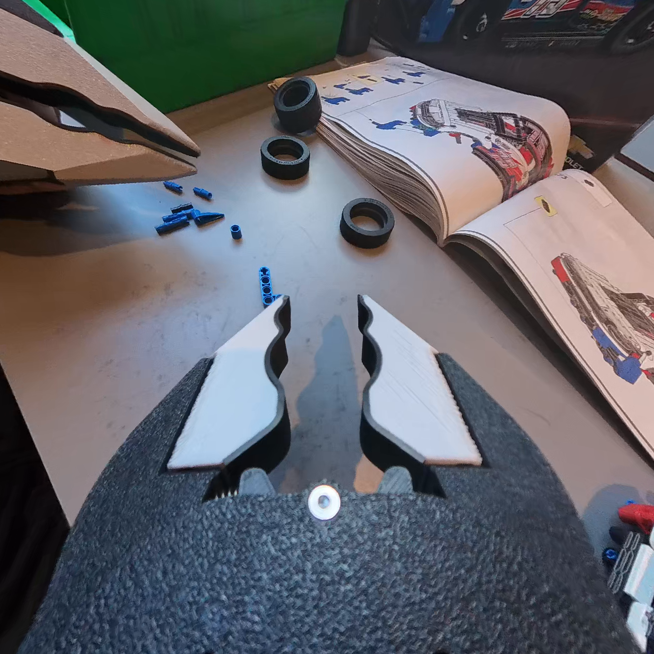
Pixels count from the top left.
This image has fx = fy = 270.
Check which of the surface at x=311, y=477 and the surface at x=552, y=382 is farther from the camera. Tell me briefly. The surface at x=552, y=382 is farther.
Where along the depth axis is the surface at x=123, y=343, counting from the camera? Tell me briefly. Approximately 166 mm.
Estimate the true distance between the surface at x=643, y=622 and the surface at x=531, y=432. Tell me briefly. Around 81 mm.
Tell me the distance from the viewpoint to the surface at x=643, y=622. Tell me briefly. The camera is 109 mm from the surface at x=643, y=622.
How far off is the surface at x=311, y=477 from the surface at x=578, y=68? Tell me briefly. Just about 418 mm.
